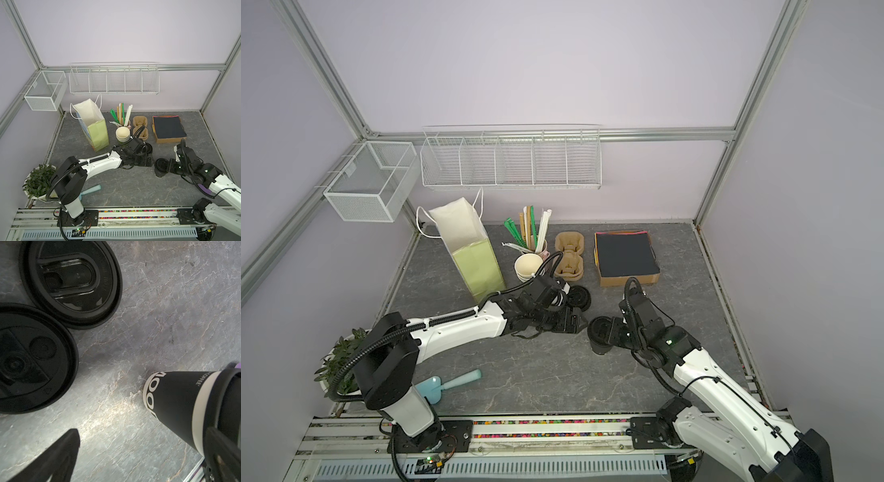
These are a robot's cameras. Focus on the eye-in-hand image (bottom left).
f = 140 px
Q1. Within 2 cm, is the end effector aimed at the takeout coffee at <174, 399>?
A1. Nope

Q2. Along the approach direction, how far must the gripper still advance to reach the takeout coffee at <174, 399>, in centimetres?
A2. 4.7 cm

